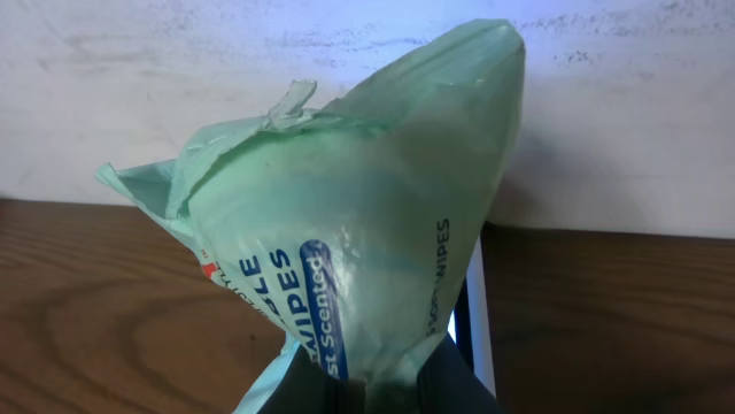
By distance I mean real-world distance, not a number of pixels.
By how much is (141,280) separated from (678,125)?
1.152 feet

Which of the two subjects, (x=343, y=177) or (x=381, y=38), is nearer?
(x=343, y=177)

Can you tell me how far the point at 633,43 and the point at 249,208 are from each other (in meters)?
0.163

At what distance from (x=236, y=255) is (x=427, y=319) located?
0.037 metres

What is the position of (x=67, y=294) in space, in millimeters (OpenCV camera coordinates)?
(-234, 71, 291)

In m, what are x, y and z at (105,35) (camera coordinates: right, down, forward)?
(-0.138, -0.091, 0.197)

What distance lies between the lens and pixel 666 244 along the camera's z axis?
0.228 m

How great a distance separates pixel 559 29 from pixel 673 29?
0.040 m

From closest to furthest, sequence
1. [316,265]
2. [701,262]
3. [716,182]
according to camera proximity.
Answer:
[316,265] → [716,182] → [701,262]

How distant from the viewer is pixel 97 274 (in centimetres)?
29.8

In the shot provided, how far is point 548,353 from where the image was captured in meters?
0.204

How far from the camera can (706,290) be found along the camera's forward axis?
8.20 inches

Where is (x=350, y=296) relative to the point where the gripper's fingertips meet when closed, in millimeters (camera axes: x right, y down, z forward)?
(-2, -19, -31)

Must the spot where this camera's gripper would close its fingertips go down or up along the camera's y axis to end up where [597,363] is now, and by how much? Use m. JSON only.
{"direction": "down", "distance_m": 0.050}

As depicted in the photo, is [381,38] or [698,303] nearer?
[381,38]

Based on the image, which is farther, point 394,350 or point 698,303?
point 698,303

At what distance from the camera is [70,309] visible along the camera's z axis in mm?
282

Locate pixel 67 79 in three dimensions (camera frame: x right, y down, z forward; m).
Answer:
(-0.185, -0.078, 0.230)

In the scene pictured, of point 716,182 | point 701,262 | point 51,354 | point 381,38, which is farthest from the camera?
point 51,354

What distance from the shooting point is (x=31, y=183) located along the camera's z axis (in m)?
0.346

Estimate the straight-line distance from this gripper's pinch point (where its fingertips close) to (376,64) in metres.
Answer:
0.130

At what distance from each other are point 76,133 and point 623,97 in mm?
345

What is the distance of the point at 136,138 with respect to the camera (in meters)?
0.260

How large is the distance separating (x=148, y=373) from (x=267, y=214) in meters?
0.240

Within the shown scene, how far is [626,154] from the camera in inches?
7.43

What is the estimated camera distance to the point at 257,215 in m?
0.066

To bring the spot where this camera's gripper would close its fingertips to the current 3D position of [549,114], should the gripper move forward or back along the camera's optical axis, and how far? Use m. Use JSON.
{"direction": "forward", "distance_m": 0.084}
